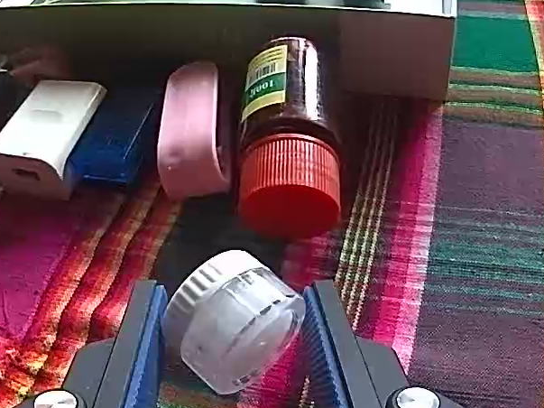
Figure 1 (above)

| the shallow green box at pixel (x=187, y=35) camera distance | 19.6 cm |
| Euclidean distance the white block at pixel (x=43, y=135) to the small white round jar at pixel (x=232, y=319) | 10.7 cm |
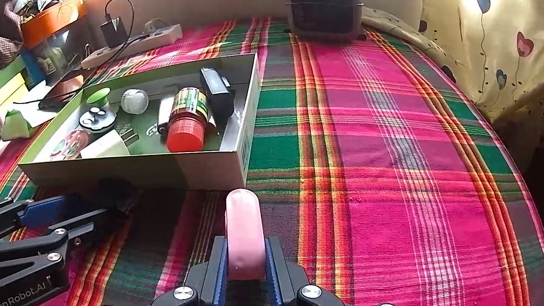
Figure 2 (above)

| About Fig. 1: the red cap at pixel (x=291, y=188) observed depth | 13.8 cm |
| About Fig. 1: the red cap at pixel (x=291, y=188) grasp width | 2.6 cm |
